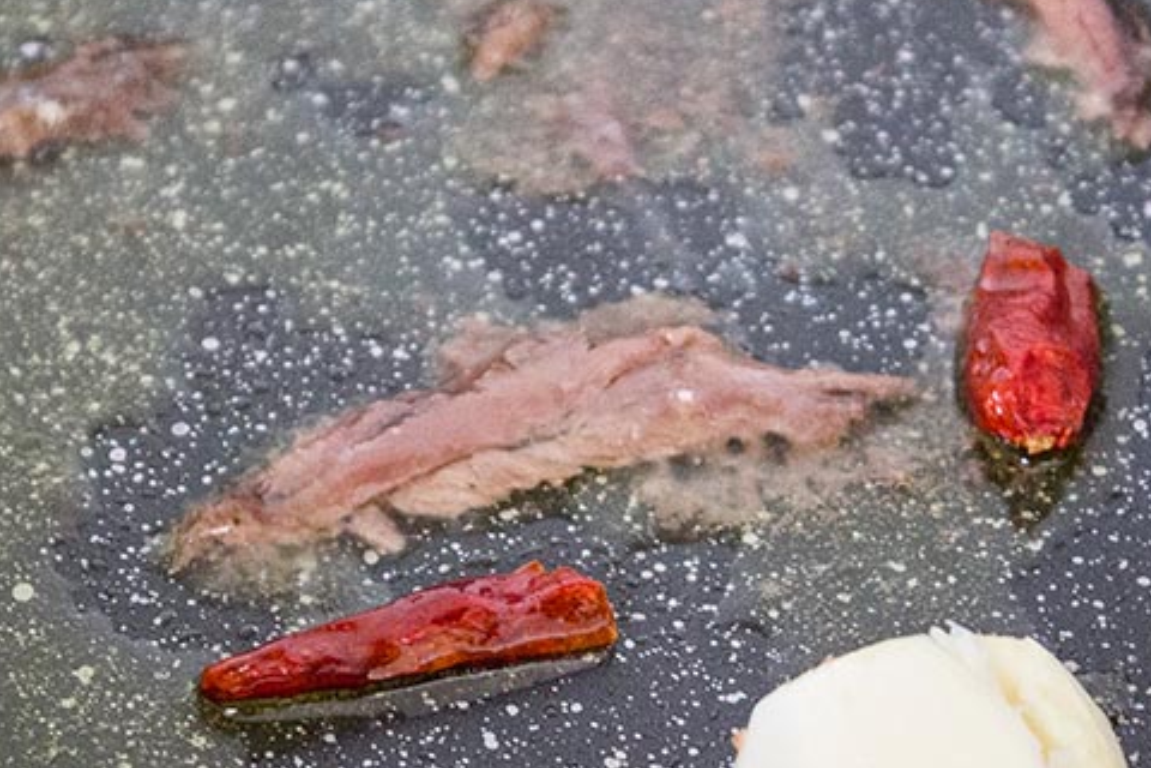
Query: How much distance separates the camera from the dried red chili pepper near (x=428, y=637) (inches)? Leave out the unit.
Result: 8.8
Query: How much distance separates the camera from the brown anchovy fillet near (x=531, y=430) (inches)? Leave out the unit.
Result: 9.3
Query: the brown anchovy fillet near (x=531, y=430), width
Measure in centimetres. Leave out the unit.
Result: 1.0
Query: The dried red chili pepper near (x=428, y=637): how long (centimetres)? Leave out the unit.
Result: 2.4
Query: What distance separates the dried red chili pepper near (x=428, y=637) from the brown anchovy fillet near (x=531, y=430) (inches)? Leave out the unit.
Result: 0.7
